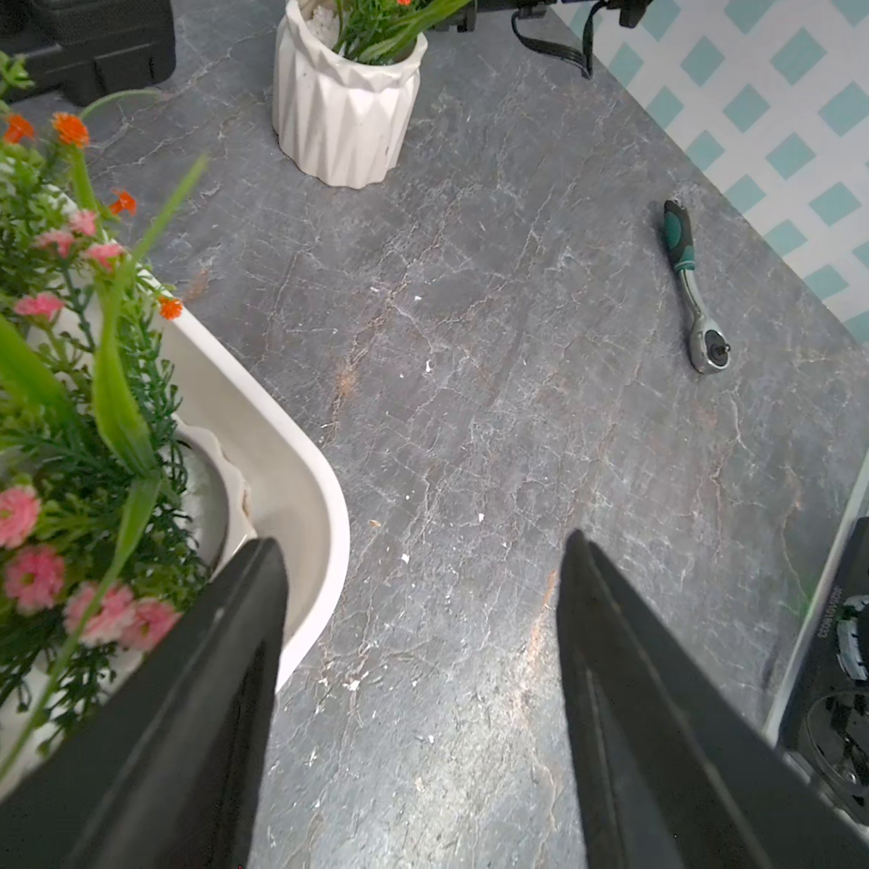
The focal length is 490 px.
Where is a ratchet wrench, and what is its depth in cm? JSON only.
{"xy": [691, 287], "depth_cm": 40.2}
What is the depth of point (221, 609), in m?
0.07
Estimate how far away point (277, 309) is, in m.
0.29
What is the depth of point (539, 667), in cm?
27.1
